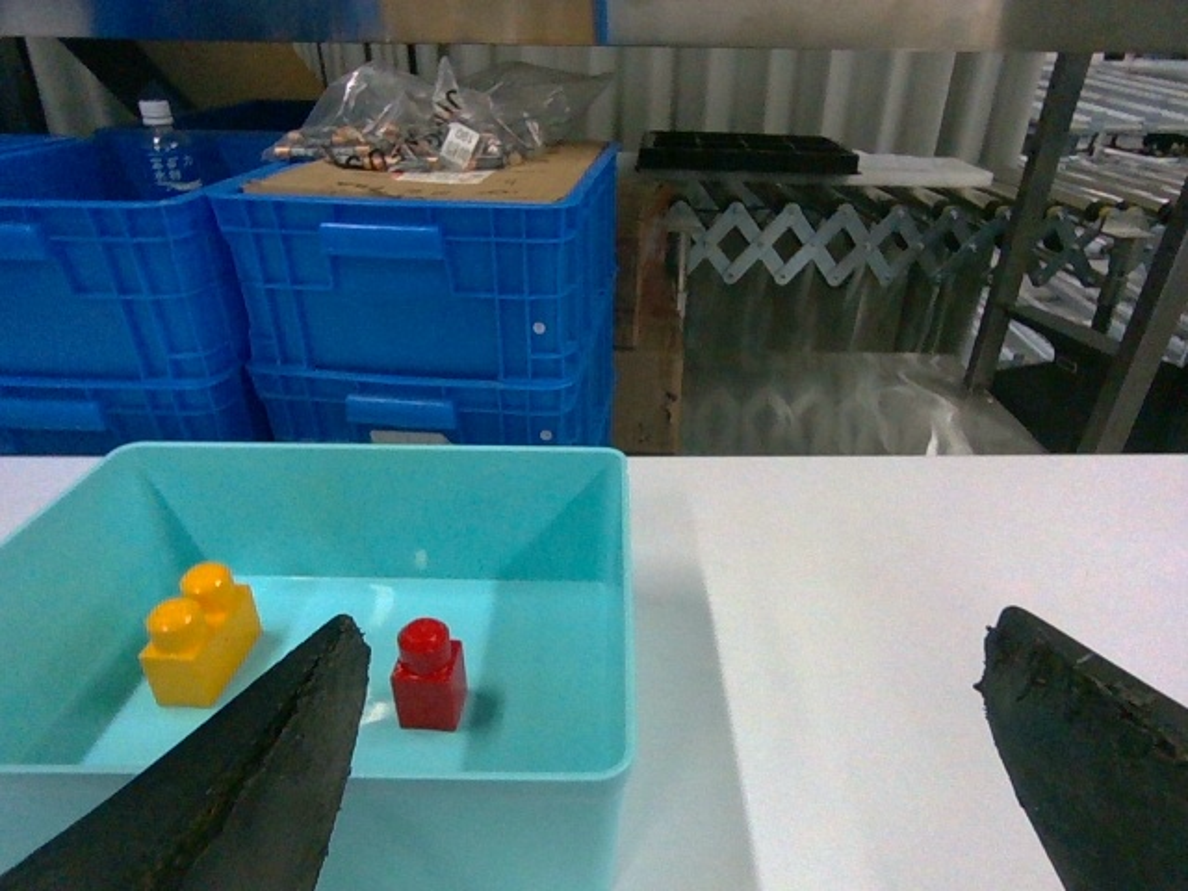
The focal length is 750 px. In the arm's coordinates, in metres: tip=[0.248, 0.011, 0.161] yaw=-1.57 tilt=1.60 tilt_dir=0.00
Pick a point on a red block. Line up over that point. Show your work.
Red block: at (427, 676)
Going straight down, the gripper lands: below the picture
Error right in the picture ≈ -0.096 m
Error up in the picture ≈ 0.198 m
Picture right, in the arm's axes = (cos(yaw), sin(yaw)) = (cos(-1.57), sin(-1.57)) = (0.001, -1.000)
Picture up, in the arm's axes = (-sin(yaw), cos(yaw)) = (1.000, 0.001)
Move = error right × picture right + error up × picture up = -0.096 × (0.001, -1.000) + 0.198 × (1.000, 0.001) = (0.198, 0.096) m
Goal = tip + move = (0.248, 0.011) + (0.198, 0.096) = (0.446, 0.107) m
Length of the move = √(0.198² + 0.096²) = 0.220 m
Lined up to begin with (within 0.02 m)? 0.220 ≥ 0.02, so no
